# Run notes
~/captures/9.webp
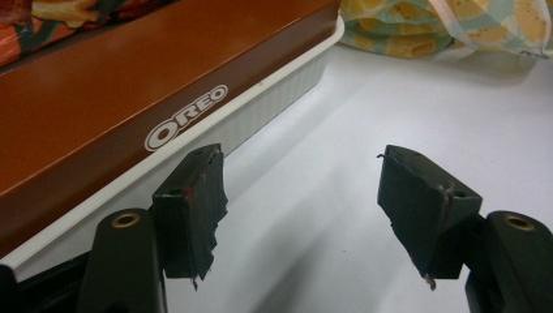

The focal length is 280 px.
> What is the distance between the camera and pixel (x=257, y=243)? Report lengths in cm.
Seen from the camera, pixel (x=257, y=243) lies at a depth of 13.1 cm.
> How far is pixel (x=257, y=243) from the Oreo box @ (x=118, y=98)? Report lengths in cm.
The distance of pixel (x=257, y=243) from the Oreo box @ (x=118, y=98) is about 8.3 cm.
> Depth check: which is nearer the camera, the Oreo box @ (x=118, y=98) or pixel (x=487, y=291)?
The nearer to the camera, of the Oreo box @ (x=118, y=98) and pixel (x=487, y=291), is pixel (x=487, y=291).
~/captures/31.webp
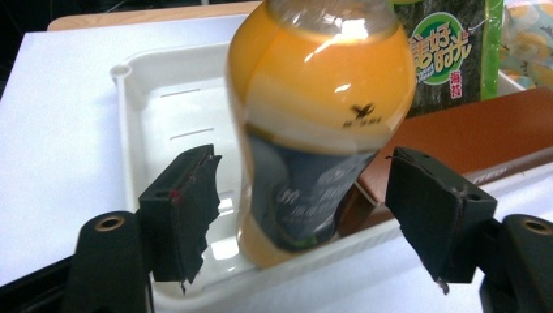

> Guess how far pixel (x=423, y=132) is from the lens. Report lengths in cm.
Measured from the camera, pixel (x=423, y=132) is 17.0 cm away.
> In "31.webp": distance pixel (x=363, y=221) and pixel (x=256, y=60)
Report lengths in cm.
As the crow flies, pixel (x=363, y=221) to pixel (x=256, y=60) is 10.9 cm.
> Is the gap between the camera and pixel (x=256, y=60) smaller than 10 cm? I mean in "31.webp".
Yes
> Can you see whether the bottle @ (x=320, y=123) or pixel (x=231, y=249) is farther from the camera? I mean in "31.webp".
Measured from the camera, the farther of the bottle @ (x=320, y=123) and pixel (x=231, y=249) is pixel (x=231, y=249).
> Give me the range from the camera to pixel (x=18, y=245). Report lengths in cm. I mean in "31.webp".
The distance from the camera to pixel (x=18, y=245) comes out to 16.6 cm.
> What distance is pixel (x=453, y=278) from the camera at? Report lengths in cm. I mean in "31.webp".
From the look of it, pixel (x=453, y=278) is 7.6 cm from the camera.
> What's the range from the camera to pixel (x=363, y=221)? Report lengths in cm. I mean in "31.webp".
The distance from the camera to pixel (x=363, y=221) is 15.1 cm.
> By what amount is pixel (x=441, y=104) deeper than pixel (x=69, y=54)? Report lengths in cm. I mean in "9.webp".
Taking pixel (x=69, y=54) as the reference, pixel (x=441, y=104) is farther away by 9.0 cm.
